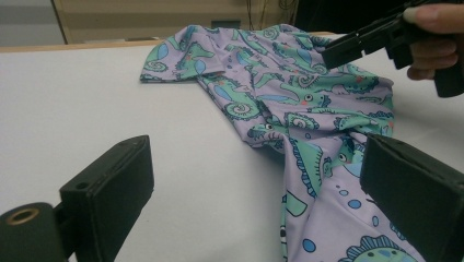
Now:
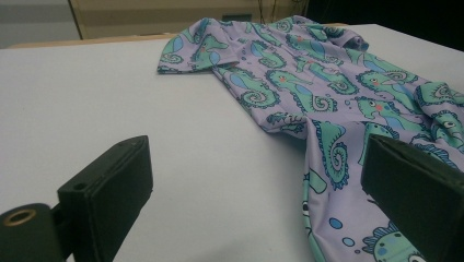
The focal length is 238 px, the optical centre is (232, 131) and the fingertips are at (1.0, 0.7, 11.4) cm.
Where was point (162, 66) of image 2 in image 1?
[145, 74]
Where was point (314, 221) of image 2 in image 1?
[290, 247]
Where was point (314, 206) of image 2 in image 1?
[291, 231]
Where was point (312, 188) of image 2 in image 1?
[289, 211]
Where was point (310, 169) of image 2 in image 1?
[287, 191]
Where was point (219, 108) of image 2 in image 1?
[202, 120]
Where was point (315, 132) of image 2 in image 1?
[292, 151]
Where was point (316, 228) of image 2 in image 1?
[292, 256]
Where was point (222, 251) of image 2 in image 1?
out of view
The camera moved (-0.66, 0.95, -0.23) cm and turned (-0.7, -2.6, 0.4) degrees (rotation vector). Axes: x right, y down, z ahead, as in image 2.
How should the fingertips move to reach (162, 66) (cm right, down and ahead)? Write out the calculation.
Same point in image 1: (145, 74)
Lens distortion: small
With the camera's turn undone = (145, 74) rotated by (0.7, 2.6, -0.4) degrees = (156, 72)
Parallax in x = 156 - 162 = -6 px, too small to triangulate
Estimated depth: about 31.3 cm
Right of the camera = (x - centre x) * depth / focal length = (162 - 232) * 31.3 / 238 = -9.2 cm
Down from the camera = (y - centre y) * depth / focal length = (66 - 131) * 31.3 / 238 = -8.5 cm
From the fingertips = (right, down, depth) - fingertips = (-9.2, -8.5, 31.3) - (1.0, 0.7, 11.4) = (-10.2, -9.2, 19.9) cm
Is that point where the fingertips would close? no
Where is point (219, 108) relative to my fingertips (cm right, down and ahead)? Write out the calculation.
Same point in image 1: (202, 120)
Lens distortion: small
With the camera's turn undone = (202, 120) rotated by (0.7, 2.6, -0.4) degrees = (213, 117)
Parallax in y = 117 - 108 = 9 px, too small to triangulate
Estimated depth: about 25.4 cm
Right of the camera = (x - centre x) * depth / focal length = (219 - 232) * 25.4 / 238 = -1.4 cm
Down from the camera = (y - centre y) * depth / focal length = (108 - 131) * 25.4 / 238 = -2.5 cm
From the fingertips = (right, down, depth) - fingertips = (-1.4, -2.5, 25.4) - (1.0, 0.7, 11.4) = (-2.4, -3.2, 14.0) cm
Is that point where the fingertips would close? no
